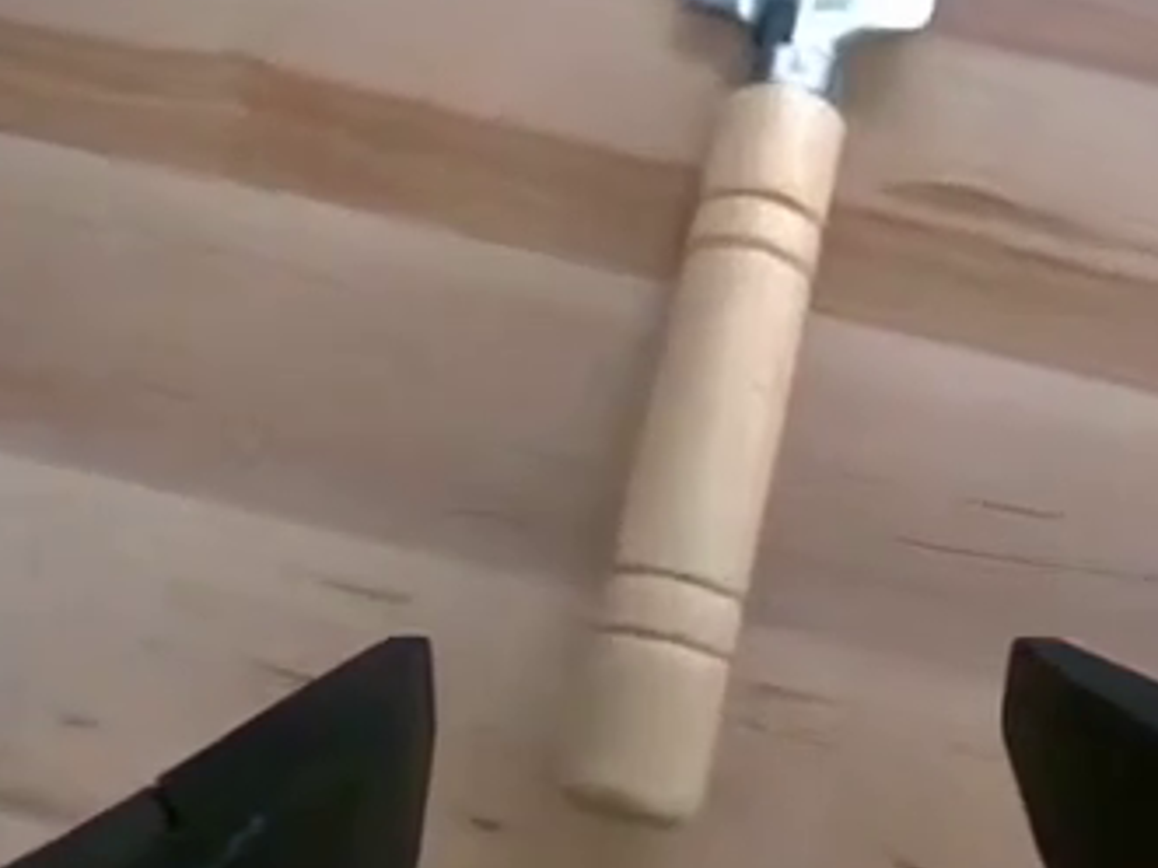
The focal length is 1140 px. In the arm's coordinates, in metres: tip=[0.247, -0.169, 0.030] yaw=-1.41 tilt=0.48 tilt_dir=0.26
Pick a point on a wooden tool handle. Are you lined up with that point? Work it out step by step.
Wooden tool handle: at (676, 586)
Where the gripper would land: (729, 657)
Offset right in the picture: about -0.008 m
Offset up in the picture: about 0.009 m
Picture right, in the arm's axes = (cos(yaw), sin(yaw)) = (cos(-1.41), sin(-1.41)) = (0.160, -0.987)
Picture up, in the arm's axes = (-sin(yaw), cos(yaw)) = (0.987, 0.160)
Move = offset right * picture right + offset up * picture up = -0.008 * (0.160, -0.987) + 0.009 * (0.987, 0.160) = (0.008, 0.009) m
Target = tip + move = (0.247, -0.169) + (0.008, 0.009) = (0.255, -0.160) m
Distance to move = sqrt(0.008^2 + 0.009^2) = 0.012 m
Lined up (within 0.02 m)? 0.012 < 0.02, so yes
